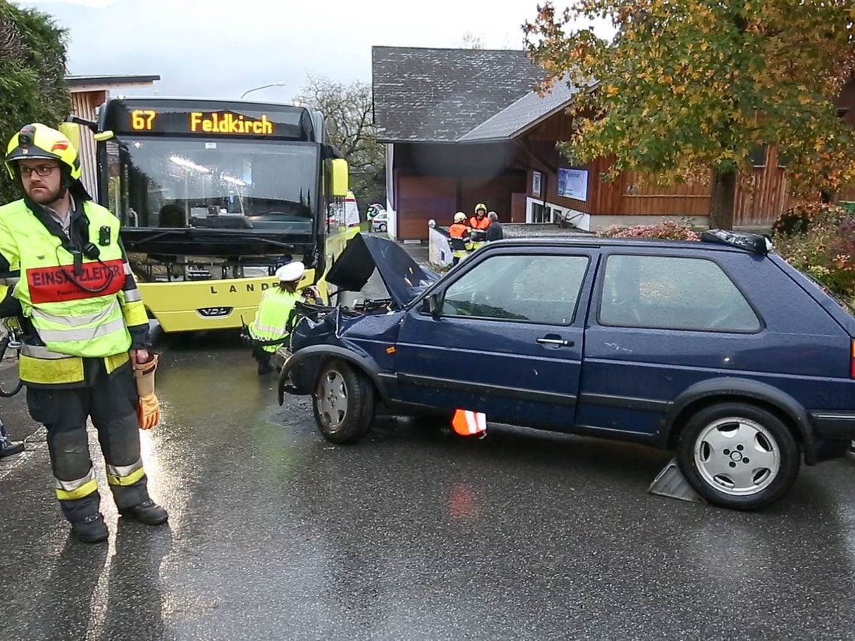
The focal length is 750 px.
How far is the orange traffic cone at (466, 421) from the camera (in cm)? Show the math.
Edge pixels: (450, 422), (486, 422)
Physical span ≈ 24.7 cm
Span in pixels = 486 − 450 = 36 px
Distance = focal length × physical span ÷ span in pixels = 750 × 24.7 ÷ 36 = 514.6 cm
